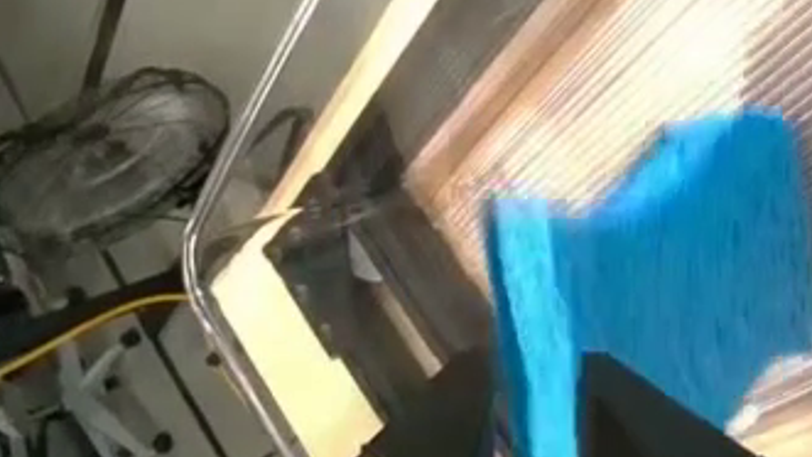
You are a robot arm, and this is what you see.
Is the sponge at pixel (x=651, y=308) leftwards compared to the claw?
A: Yes
B: No
-> B
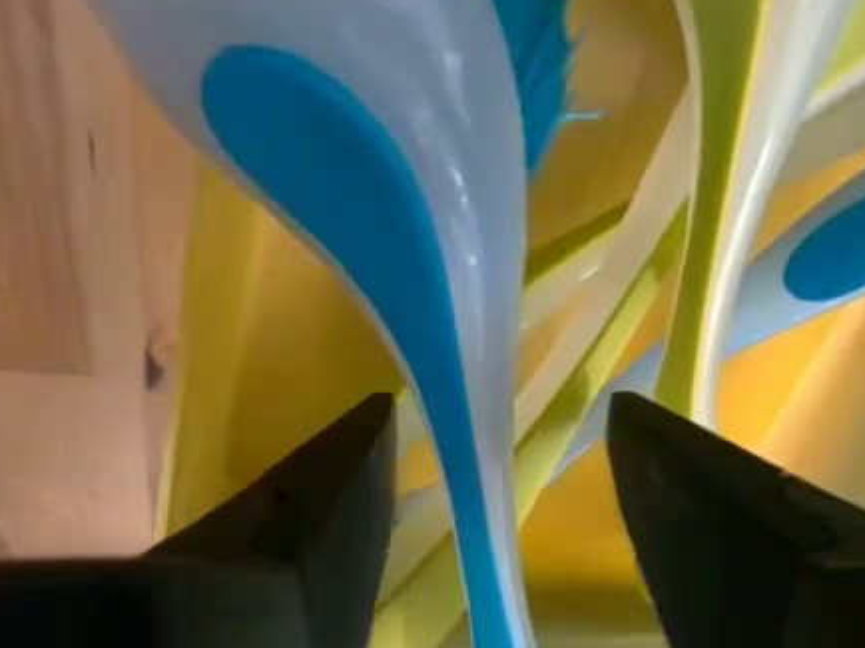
Is the blue-and-white brush handle at pixel (x=381, y=246) leftwards compared to the claw?
A: Yes
B: No
-> A
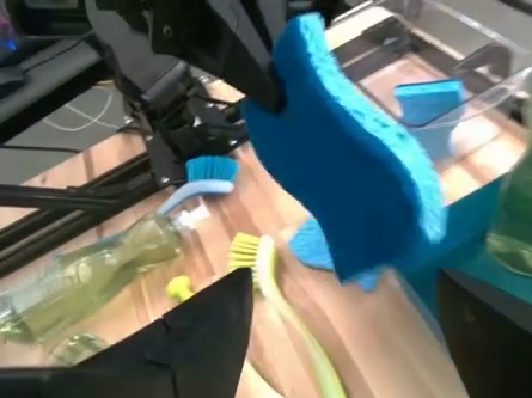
Is the blue sponge at pixel (x=427, y=96) leftwards compared to the claw?
A: No
B: Yes
-> A
